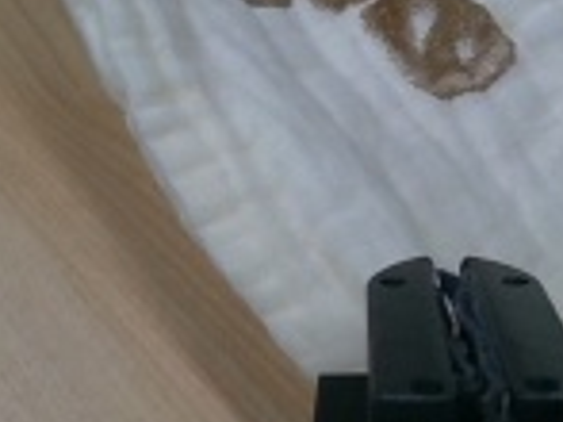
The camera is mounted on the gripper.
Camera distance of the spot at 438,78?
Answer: Approximately 0.154 m.
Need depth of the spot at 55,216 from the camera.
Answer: The depth is 0.156 m.
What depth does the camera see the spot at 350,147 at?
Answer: The spot at 350,147 sits about 0.146 m away.
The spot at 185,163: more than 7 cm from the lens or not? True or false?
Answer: True
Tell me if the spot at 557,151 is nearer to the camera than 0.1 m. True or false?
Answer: False
